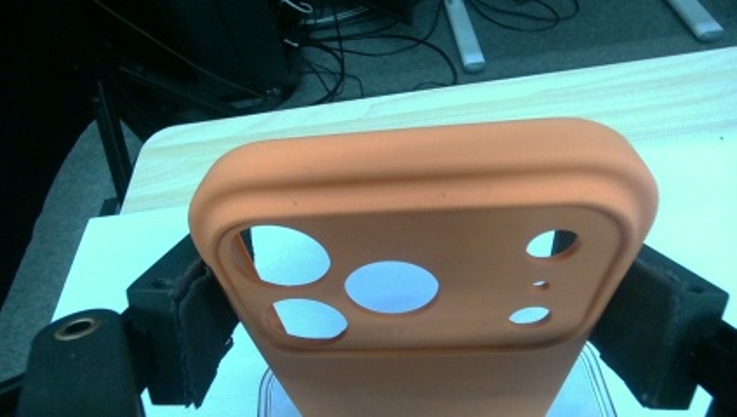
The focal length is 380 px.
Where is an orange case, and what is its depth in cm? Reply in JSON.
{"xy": [437, 197], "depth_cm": 5.2}
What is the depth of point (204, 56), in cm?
106.4
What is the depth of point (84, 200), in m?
1.11
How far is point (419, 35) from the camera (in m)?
1.41
